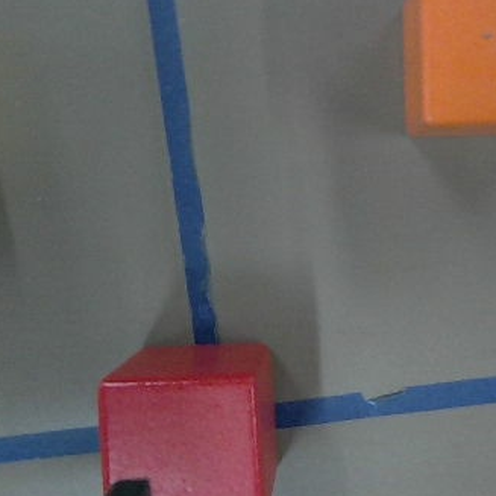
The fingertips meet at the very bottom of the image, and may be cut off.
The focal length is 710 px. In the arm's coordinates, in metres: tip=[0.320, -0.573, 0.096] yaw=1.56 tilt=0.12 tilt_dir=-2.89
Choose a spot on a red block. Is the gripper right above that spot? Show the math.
Red block: at (187, 411)
Where the gripper would land: (351, 393)
Error right in the picture ≈ -0.050 m
Error up in the picture ≈ 0.005 m, after correcting for the viewing angle (in raw pixels, the point is below the landing spot)
Picture right, in the arm's axes = (cos(yaw), sin(yaw)) = (cos(1.56), sin(1.56)) = (0.011, 1.000)
Picture up, in the arm's axes = (-sin(yaw), cos(yaw)) = (-1.000, 0.011)
Move = error right * picture right + error up * picture up = -0.050 * (0.011, 1.000) + 0.005 * (-1.000, 0.011) = (-0.006, -0.050) m
Target = tip + move = (0.320, -0.573) + (-0.006, -0.050) = (0.314, -0.623) m
Length of the move = sqrt((-0.006)^2 + (-0.050)^2) = 0.050 m
Lined up (within 0.02 m)? 0.050 >= 0.02, so no
